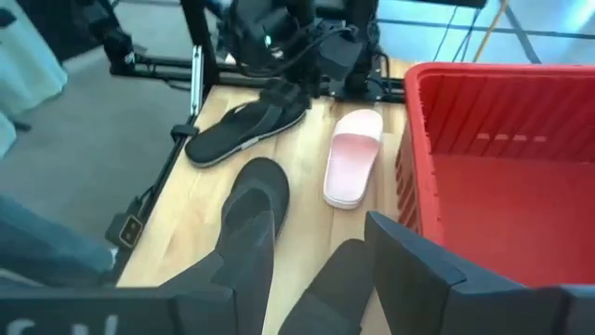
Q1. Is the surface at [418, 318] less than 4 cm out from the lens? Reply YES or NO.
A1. NO

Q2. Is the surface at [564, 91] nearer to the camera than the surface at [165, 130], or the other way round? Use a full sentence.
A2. From the camera's viewpoint, the closer of the surface at [165, 130] and the surface at [564, 91] is the surface at [564, 91].

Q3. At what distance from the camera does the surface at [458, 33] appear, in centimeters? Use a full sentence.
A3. The depth of the surface at [458, 33] is 234 cm.

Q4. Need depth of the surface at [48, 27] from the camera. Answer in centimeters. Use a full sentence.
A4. Looking through the camera, the surface at [48, 27] is about 214 cm away.

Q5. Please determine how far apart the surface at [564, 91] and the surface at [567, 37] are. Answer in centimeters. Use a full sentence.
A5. The estimated distance from the surface at [567, 37] to the surface at [564, 91] is 298 cm.

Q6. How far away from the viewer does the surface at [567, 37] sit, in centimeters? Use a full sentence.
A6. The surface at [567, 37] has a depth from the camera of 255 cm.

